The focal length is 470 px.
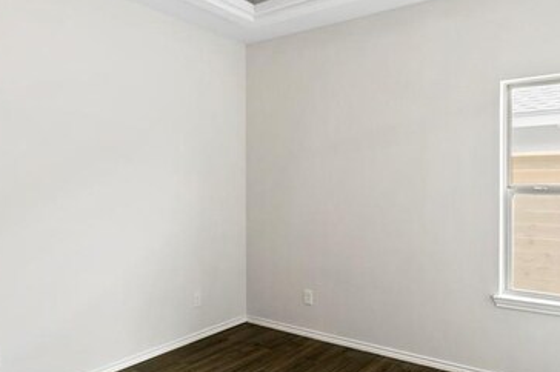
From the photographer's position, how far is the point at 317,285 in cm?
416

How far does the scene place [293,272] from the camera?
432cm

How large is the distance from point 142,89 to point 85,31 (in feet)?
1.97

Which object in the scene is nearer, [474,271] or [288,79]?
[474,271]

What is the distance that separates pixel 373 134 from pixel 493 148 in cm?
91

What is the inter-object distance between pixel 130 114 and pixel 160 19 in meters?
0.85

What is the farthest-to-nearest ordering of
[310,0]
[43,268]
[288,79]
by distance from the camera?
[288,79], [310,0], [43,268]

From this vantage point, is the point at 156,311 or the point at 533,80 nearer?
the point at 533,80

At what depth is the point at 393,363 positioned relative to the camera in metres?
3.64

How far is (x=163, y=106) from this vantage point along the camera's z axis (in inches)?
150

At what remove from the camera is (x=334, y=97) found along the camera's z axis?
4.01m

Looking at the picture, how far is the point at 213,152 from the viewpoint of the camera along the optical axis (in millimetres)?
4301

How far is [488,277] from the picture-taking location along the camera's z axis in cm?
330

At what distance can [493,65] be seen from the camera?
3.23m

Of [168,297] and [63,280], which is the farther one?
[168,297]

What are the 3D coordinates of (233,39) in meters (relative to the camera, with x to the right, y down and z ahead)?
(-0.45, -1.41, 4.44)

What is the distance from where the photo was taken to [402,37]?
362 cm

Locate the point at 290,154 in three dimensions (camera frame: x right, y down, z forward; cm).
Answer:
(9, -30, 432)

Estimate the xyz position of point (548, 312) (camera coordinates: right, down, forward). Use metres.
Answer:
(1.71, 0.80, 3.08)

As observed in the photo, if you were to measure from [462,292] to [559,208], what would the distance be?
0.86 meters

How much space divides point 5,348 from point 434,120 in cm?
321

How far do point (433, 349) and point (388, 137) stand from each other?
63.9 inches

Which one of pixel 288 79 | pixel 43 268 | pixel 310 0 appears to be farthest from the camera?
pixel 288 79
